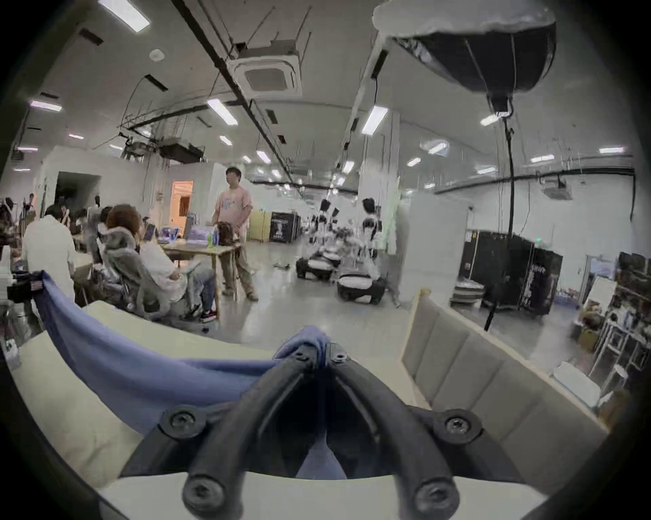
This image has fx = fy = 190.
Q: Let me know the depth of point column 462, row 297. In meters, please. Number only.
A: 2.8
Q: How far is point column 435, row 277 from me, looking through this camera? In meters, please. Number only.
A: 2.7
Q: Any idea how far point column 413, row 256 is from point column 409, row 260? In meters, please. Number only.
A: 0.1
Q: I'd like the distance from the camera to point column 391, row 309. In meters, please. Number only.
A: 2.6
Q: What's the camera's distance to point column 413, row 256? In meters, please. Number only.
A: 2.7
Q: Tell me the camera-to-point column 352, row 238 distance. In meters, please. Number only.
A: 2.7
